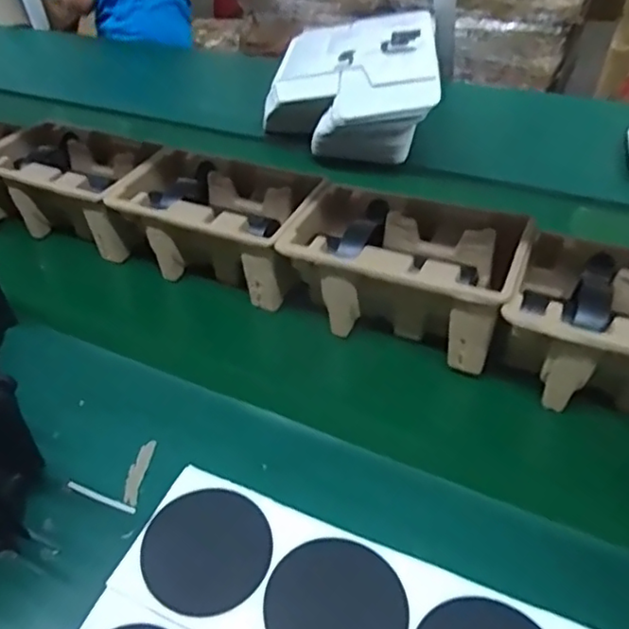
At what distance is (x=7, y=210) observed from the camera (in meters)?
0.799

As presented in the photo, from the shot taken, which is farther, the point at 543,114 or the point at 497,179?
the point at 543,114

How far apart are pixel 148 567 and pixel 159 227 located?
370 millimetres

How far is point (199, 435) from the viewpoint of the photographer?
53.6 centimetres

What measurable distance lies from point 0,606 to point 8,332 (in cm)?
31.1

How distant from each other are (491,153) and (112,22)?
1.148 meters

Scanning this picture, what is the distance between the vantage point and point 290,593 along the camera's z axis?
1.342 feet

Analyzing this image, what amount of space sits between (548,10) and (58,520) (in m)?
1.761

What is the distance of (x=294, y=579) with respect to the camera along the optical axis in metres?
0.416

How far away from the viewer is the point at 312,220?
640 millimetres

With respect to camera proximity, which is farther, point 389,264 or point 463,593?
point 389,264

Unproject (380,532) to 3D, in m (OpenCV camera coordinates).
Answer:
(0.056, 0.188, 0.520)

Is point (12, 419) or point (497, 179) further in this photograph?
point (497, 179)

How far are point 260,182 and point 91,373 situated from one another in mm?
296

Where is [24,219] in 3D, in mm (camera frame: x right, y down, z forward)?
(-392, -127, 771)

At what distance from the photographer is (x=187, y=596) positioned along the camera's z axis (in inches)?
16.16

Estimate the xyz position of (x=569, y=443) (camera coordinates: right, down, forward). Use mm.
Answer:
(225, 114, 546)

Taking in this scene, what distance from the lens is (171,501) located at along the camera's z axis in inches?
18.05

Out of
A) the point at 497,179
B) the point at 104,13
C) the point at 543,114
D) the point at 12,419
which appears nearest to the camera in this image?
the point at 12,419

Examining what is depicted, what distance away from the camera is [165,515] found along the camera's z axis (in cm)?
45.0

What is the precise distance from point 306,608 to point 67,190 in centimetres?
54.2

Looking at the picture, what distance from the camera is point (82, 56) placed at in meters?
1.497

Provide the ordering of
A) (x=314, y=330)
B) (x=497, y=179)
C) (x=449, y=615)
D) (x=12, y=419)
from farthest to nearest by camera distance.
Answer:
(x=497, y=179), (x=314, y=330), (x=12, y=419), (x=449, y=615)
